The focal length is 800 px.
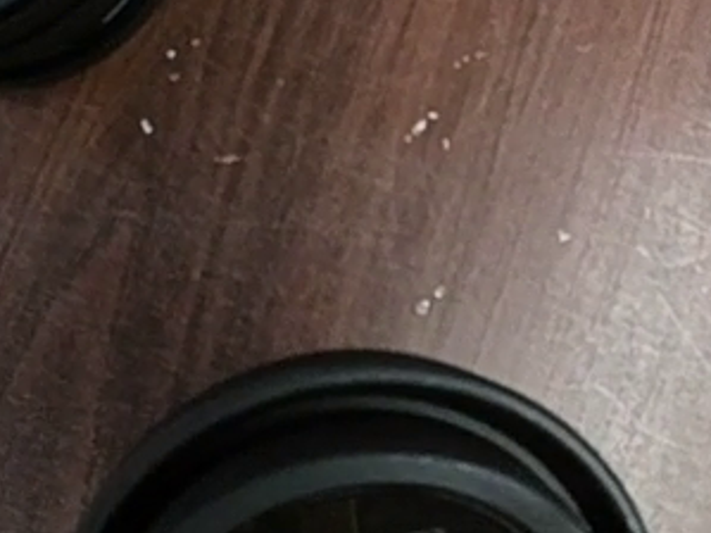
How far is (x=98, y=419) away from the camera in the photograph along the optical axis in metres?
0.209

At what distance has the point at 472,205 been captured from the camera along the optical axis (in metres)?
0.217

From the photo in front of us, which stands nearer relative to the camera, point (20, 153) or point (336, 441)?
point (336, 441)

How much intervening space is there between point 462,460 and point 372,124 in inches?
5.53

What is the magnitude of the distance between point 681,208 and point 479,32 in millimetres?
78

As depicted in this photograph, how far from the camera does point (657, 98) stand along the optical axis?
0.222m

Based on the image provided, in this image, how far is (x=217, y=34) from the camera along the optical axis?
217mm

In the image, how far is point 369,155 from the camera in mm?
217

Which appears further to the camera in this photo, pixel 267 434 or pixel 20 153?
pixel 20 153

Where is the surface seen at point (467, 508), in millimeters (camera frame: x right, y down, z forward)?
(13, 28, 91)

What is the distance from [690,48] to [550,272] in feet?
0.274

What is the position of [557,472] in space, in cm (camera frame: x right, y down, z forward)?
(2.8, 2.9, 10.7)

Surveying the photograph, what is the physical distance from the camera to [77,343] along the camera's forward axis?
0.210 metres

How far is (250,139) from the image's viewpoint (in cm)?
21.6

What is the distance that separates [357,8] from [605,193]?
88 mm

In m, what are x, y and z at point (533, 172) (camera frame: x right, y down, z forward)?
(0.050, -0.026, 0.219)

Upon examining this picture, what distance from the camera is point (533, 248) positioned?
217 millimetres

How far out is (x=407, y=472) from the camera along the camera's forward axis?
0.090 meters

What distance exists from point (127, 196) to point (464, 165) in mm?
93

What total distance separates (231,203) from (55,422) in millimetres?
78

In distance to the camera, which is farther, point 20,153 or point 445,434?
point 20,153
